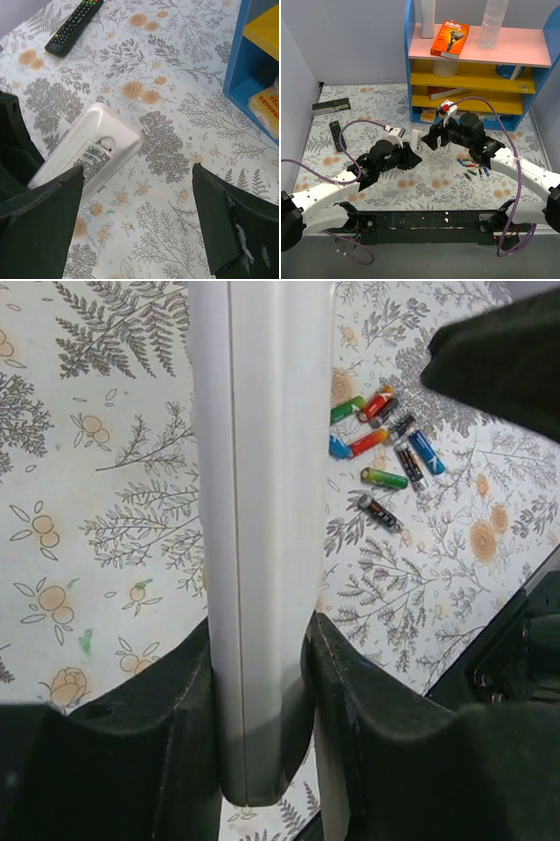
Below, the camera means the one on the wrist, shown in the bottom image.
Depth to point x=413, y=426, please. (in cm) Point x=413, y=426 sits about 41.9 centimetres away.
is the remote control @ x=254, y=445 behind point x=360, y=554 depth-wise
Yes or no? no
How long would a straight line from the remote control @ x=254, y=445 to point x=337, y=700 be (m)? I'd say 0.043 metres.
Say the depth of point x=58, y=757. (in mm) The camera is 37 millimetres from point x=58, y=757.
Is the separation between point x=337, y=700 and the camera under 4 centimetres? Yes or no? no
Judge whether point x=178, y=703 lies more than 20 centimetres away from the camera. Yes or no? no
